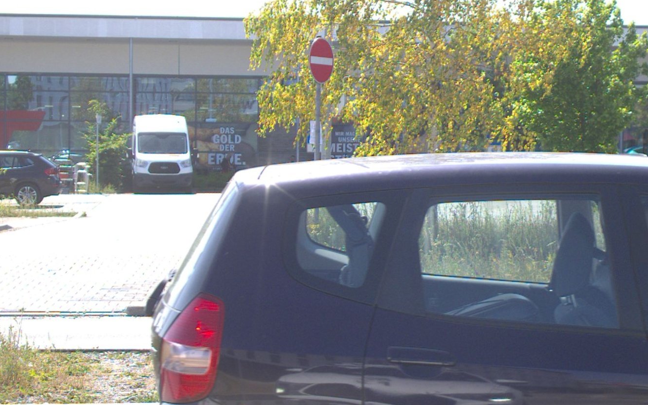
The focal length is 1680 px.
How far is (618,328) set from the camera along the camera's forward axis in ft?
20.8

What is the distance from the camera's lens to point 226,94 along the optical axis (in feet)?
225

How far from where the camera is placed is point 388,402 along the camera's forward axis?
5.05m

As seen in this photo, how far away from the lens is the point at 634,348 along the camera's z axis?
17.4ft

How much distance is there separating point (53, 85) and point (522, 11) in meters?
46.2

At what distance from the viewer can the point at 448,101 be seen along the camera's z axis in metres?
22.5

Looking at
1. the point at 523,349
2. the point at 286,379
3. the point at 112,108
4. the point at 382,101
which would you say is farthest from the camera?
the point at 112,108

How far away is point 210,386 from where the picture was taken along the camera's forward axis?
5.08 m

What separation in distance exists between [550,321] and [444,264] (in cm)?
150

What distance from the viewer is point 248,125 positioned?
6880 centimetres

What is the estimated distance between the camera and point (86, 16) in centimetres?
6360

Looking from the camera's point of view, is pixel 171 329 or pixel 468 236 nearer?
pixel 171 329

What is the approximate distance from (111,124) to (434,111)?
4701 cm

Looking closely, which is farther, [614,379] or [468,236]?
[468,236]

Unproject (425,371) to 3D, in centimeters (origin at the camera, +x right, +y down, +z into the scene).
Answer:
(31, 51, 505)

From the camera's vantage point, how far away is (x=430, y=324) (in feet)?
18.1

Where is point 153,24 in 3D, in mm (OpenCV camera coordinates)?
(-6455, -6731, 63857)

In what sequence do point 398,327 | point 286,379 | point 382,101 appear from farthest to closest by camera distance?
point 382,101 > point 398,327 > point 286,379

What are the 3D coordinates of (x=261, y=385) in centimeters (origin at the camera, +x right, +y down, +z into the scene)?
(-19, 55, 506)

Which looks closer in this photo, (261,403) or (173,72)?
(261,403)

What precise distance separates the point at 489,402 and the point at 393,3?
19.1 meters

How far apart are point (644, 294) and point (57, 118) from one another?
6335 centimetres

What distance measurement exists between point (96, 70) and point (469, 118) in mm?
46790
